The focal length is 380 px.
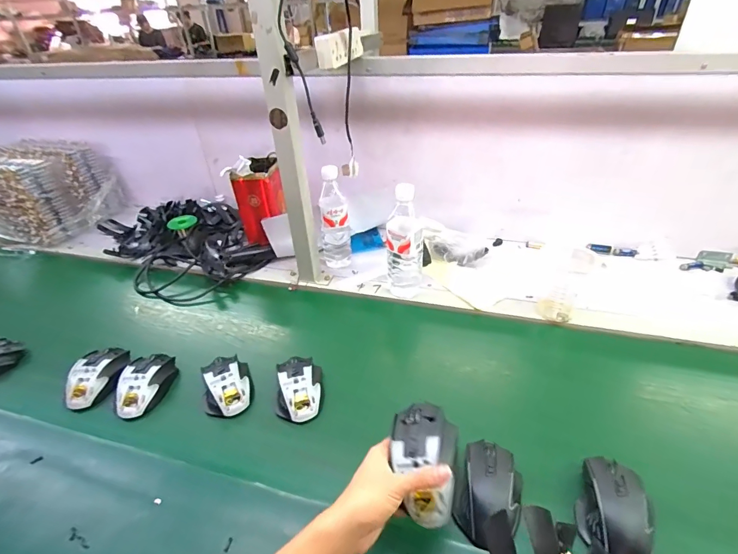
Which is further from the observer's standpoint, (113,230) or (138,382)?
(113,230)

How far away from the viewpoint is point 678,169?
2.480 ft

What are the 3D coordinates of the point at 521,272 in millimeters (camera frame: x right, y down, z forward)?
(332, -11, 833)

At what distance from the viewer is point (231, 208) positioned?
1.100 m

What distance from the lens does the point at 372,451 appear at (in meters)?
0.412

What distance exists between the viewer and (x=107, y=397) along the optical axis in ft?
1.999

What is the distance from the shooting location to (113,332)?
2.576 ft

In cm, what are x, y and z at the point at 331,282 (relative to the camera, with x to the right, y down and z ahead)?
(-8.2, 1.2, 83.2)

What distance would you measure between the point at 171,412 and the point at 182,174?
0.877m

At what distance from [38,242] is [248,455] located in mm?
939

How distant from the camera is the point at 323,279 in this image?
0.837m

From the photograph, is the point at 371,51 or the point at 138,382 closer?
the point at 138,382

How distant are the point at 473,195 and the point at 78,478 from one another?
0.881 metres

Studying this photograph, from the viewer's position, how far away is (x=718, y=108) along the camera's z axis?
685 millimetres

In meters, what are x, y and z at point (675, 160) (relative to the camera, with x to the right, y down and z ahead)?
(0.605, -0.231, 0.752)

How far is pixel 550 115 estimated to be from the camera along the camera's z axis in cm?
80.1

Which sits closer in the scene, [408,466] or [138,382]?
[408,466]

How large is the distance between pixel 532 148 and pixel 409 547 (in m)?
0.784

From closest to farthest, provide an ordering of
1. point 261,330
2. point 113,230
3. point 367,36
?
point 261,330 < point 367,36 < point 113,230

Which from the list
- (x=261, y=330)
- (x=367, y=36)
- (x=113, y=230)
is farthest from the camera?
(x=113, y=230)

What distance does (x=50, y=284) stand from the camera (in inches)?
41.17

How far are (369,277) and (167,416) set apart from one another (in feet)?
1.499

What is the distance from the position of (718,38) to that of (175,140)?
4.560 feet
